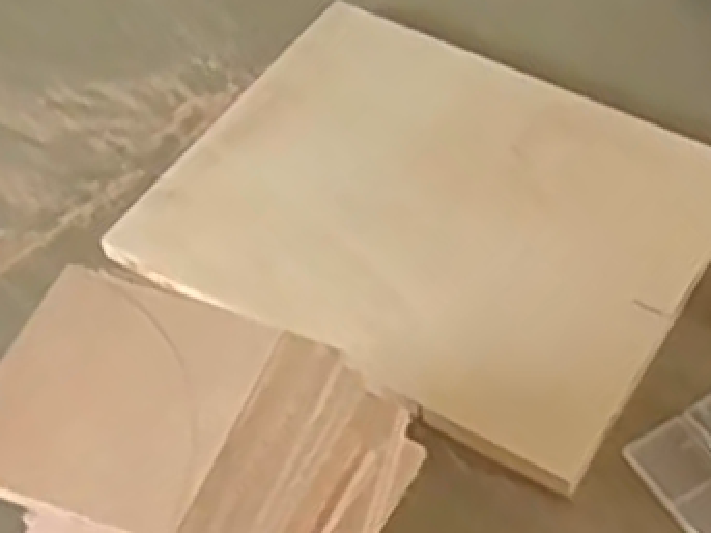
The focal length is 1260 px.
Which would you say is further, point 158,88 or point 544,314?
point 158,88

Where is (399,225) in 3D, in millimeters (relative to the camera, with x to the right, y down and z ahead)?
(26, -25, 754)

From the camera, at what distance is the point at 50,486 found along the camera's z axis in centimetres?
47.5

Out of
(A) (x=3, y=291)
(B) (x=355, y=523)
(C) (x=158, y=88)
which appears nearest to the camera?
(B) (x=355, y=523)

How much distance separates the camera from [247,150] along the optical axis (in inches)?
31.02

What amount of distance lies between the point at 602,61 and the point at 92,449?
496mm

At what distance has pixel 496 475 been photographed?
2.148 ft

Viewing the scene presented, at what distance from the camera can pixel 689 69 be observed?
2.706 ft

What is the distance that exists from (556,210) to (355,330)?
0.144 m

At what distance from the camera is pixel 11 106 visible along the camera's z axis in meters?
0.847

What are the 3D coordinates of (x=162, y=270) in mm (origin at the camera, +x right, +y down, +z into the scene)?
(-111, 2, 738)

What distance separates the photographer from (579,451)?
0.653 meters

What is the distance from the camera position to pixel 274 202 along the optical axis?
30.18 inches

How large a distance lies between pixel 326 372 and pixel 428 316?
0.691ft

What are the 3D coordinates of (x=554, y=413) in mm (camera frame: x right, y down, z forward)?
(106, 79, 670)

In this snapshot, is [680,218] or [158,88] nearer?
[680,218]

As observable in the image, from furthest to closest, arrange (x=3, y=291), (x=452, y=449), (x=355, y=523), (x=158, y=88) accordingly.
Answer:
(x=158, y=88) → (x=3, y=291) → (x=452, y=449) → (x=355, y=523)

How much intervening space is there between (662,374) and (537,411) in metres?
0.073

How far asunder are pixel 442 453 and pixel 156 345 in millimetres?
213

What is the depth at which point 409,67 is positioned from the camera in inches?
32.23

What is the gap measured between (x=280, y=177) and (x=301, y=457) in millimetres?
301

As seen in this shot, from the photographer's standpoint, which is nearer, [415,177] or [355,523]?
[355,523]

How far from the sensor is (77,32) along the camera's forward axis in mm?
890
